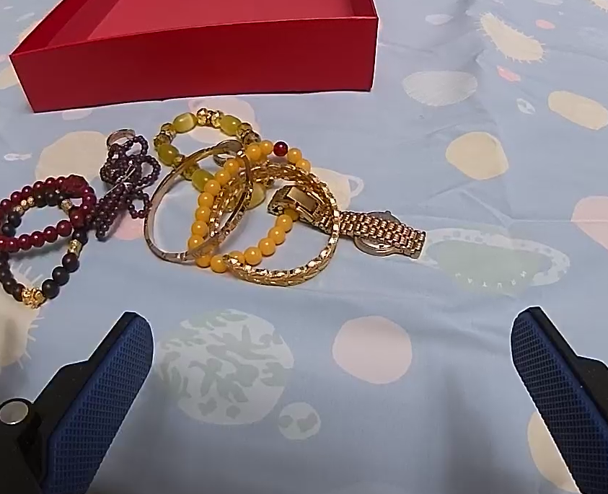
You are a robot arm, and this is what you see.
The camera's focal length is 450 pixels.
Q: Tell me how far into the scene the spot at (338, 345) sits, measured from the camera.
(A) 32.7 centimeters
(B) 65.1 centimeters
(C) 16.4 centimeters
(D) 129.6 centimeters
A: C
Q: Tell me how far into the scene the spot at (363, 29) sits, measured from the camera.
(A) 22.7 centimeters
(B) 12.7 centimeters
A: A
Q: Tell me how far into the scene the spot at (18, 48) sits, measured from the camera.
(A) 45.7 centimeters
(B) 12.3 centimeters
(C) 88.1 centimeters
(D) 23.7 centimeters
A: D
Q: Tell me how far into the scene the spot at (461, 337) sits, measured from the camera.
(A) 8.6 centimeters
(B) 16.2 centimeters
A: B
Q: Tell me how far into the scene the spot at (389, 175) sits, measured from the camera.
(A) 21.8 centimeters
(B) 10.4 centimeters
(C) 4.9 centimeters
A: A
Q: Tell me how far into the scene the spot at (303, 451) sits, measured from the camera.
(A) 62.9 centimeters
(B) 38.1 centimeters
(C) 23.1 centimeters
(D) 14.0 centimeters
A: D
